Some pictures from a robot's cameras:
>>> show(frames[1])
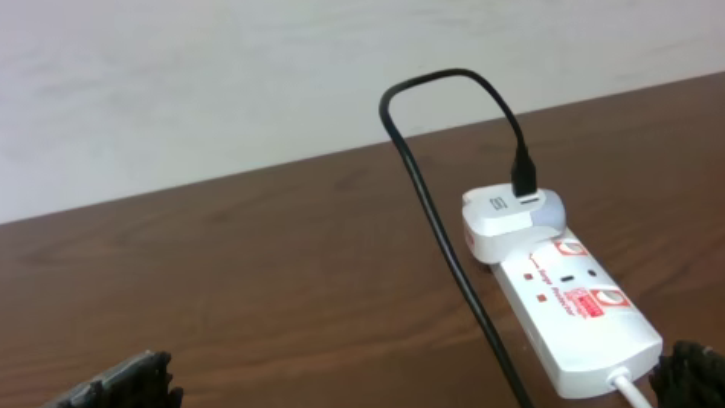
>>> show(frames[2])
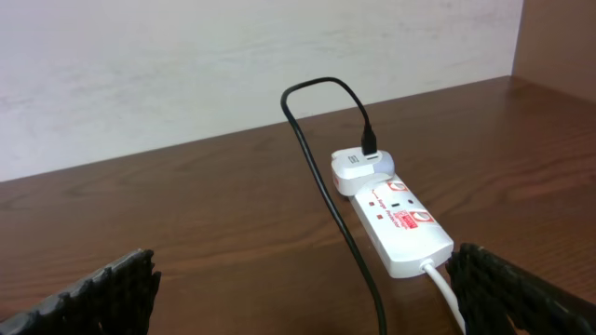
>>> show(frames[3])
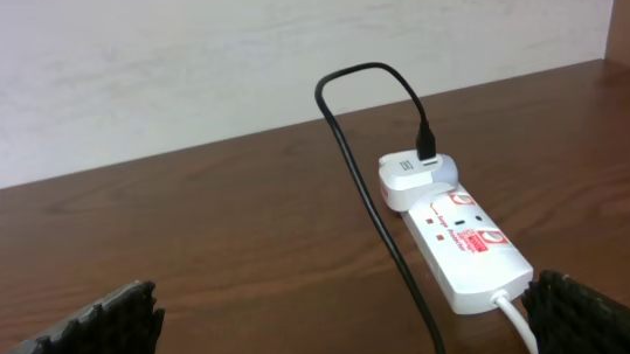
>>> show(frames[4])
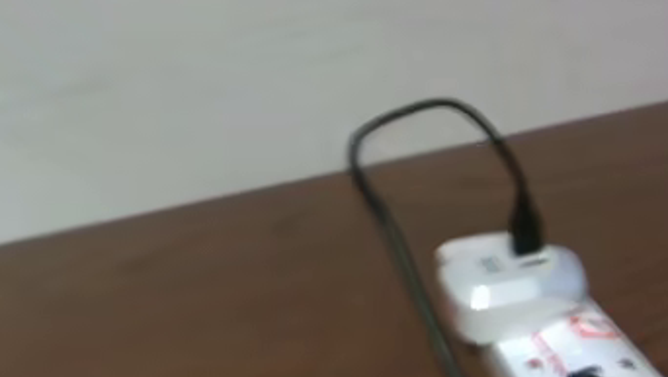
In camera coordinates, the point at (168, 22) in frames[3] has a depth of 21 inches.
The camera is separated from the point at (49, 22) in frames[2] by 19 inches.
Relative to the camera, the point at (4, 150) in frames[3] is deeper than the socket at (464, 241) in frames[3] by 12 inches.
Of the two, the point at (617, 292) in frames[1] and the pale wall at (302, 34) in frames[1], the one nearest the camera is the point at (617, 292) in frames[1].
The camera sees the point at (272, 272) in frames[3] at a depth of 13 inches.
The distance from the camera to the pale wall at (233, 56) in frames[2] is 22 inches.
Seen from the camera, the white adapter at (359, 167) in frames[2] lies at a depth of 13 inches.
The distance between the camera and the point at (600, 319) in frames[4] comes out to 14 inches.
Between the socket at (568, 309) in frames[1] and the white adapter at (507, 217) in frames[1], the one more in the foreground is the socket.
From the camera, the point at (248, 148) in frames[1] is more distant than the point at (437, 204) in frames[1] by 6 inches.
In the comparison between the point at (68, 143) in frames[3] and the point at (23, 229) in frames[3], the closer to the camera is the point at (23, 229) in frames[3].
